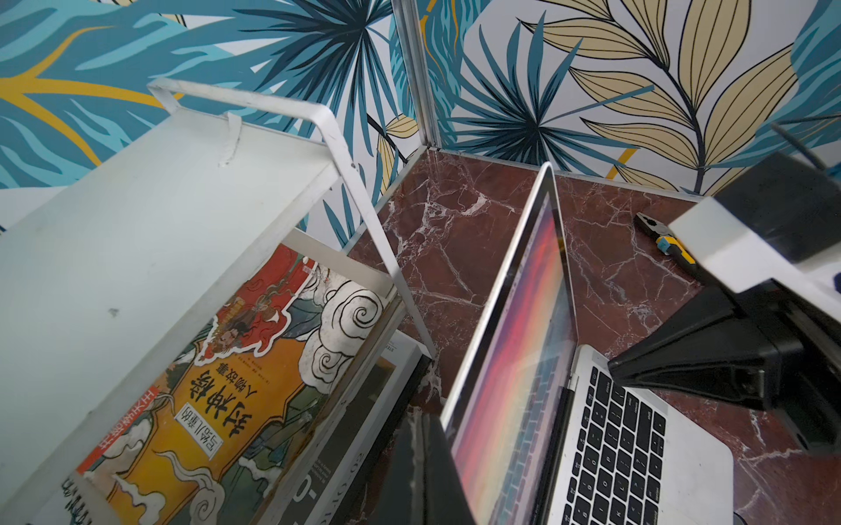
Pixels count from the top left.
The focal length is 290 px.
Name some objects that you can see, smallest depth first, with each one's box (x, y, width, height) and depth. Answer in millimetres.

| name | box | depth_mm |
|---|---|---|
| white metal shelf rack | [0, 79, 435, 446] | 151 |
| silver laptop | [441, 163, 292, 362] | 200 |
| orange illustrated book | [32, 245, 351, 280] | 236 |
| pliers | [634, 213, 75, 70] | 448 |

